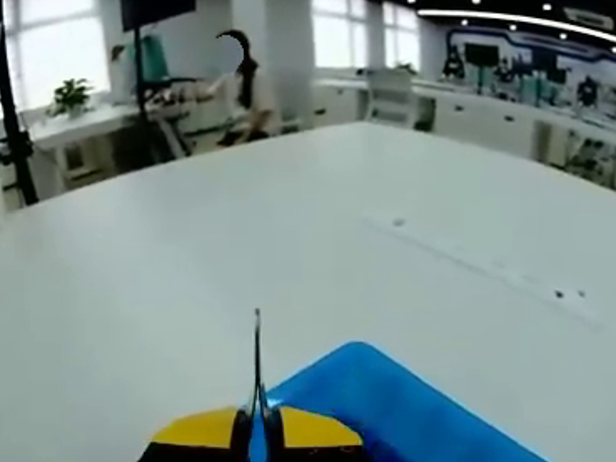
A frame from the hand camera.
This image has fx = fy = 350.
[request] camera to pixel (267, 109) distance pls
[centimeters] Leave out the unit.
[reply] 200.6
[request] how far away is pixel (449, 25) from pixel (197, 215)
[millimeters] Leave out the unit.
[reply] 6559
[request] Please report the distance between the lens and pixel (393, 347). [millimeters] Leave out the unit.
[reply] 229
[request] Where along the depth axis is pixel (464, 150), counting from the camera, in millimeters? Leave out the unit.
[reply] 751
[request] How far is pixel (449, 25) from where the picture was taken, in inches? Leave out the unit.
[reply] 203.4
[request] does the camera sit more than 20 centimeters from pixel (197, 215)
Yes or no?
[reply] Yes.
